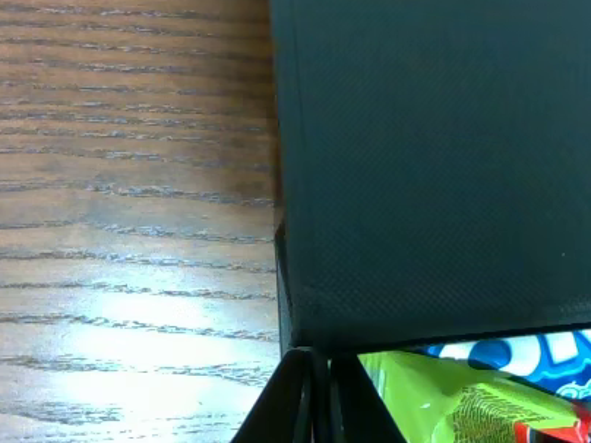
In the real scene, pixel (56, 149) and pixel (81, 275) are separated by 0.040 meters, point to point.
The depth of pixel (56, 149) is 0.147 meters.
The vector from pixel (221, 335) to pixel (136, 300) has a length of 0.030 meters.
